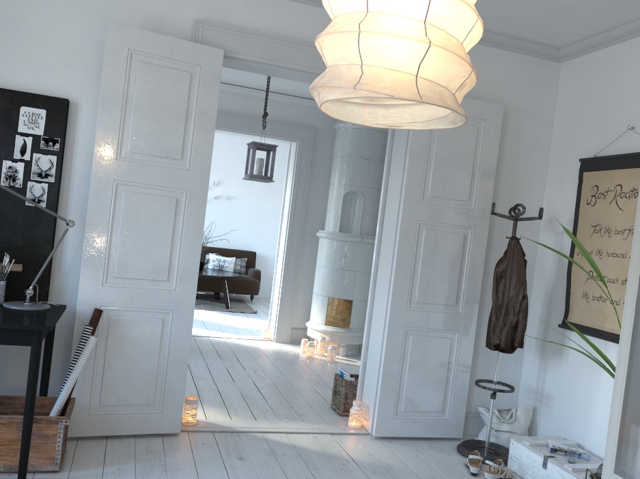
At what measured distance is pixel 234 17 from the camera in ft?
12.1

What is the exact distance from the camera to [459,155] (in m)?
4.11

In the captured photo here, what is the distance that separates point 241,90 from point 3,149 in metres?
3.65

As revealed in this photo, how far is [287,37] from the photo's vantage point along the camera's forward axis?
12.5ft

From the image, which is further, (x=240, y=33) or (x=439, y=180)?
(x=439, y=180)

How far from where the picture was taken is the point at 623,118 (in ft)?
12.4

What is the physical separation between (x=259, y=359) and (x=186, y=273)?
101 inches

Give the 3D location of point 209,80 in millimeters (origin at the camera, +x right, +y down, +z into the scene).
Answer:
(-656, -945, 3591)

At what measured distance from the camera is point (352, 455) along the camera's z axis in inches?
145

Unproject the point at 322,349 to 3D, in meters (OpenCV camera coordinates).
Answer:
(0.02, 1.18, 6.48)

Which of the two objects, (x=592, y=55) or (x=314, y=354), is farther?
(x=314, y=354)

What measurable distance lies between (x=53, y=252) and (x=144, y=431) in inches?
46.3

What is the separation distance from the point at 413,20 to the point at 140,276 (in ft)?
8.99

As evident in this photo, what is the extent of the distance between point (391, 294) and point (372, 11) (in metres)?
3.02

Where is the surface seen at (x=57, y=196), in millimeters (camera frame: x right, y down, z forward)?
(-1482, -241, 3407)

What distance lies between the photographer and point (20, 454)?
2794mm

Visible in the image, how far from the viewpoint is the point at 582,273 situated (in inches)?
154

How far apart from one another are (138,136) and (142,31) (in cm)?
59

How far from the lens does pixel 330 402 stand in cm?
478

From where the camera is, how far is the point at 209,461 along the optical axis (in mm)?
3332

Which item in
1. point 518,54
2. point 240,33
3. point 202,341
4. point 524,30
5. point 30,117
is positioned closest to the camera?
point 30,117

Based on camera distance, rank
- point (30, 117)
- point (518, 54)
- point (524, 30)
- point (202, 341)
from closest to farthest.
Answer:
point (30, 117) < point (524, 30) < point (518, 54) < point (202, 341)

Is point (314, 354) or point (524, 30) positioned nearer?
point (524, 30)
